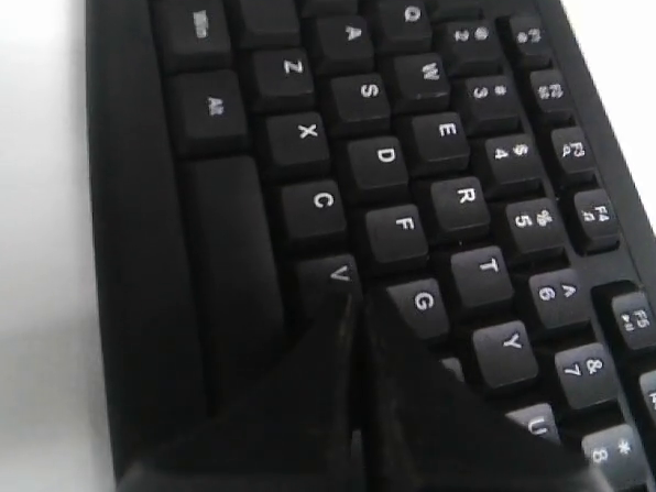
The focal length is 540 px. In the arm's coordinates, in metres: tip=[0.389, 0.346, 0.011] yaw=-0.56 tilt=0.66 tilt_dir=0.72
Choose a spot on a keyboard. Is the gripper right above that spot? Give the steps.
Keyboard: at (314, 131)
Spot straight below the gripper: (355, 359)
Error right in the picture ≈ -0.011 m
Error up in the picture ≈ 0.056 m
Picture right, in the arm's axes = (cos(yaw), sin(yaw)) = (cos(-0.56), sin(-0.56)) = (0.847, -0.531)
Picture up, in the arm's axes = (-sin(yaw), cos(yaw)) = (0.531, 0.847)
Move = error right × picture right + error up × picture up = -0.011 × (0.847, -0.531) + 0.056 × (0.531, 0.847) = (0.020, 0.053) m
Target = tip + move = (0.389, 0.346) + (0.020, 0.053) = (0.409, 0.399) m
Distance to move = √(0.020² + 0.053²) = 0.057 m
Lined up (within 0.02 m)? 0.057 ≥ 0.02, so no
